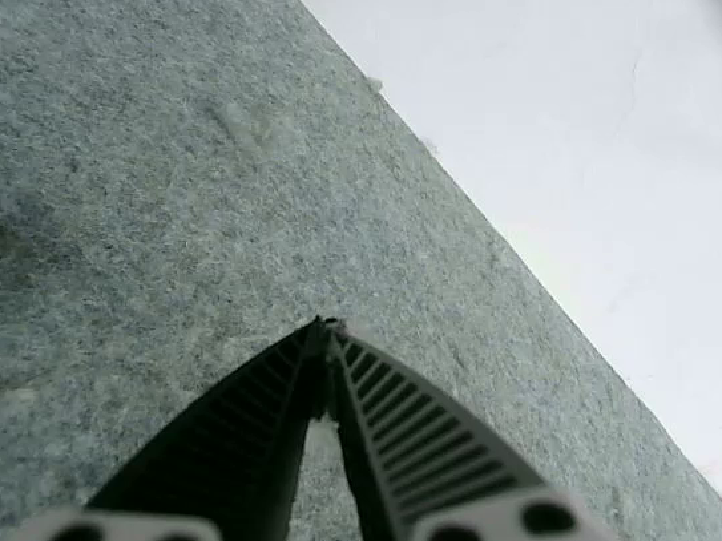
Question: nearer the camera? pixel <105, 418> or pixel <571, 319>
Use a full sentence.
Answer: Comparing pixel <105, 418> with pixel <571, 319>, the nearer to the camera is pixel <105, 418>.

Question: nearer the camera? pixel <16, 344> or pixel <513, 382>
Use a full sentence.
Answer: Comparing pixel <16, 344> with pixel <513, 382>, the nearer to the camera is pixel <16, 344>.

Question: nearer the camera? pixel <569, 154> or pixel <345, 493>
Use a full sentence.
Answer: Comparing pixel <569, 154> with pixel <345, 493>, the nearer to the camera is pixel <345, 493>.

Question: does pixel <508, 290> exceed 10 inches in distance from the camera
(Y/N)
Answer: Y.

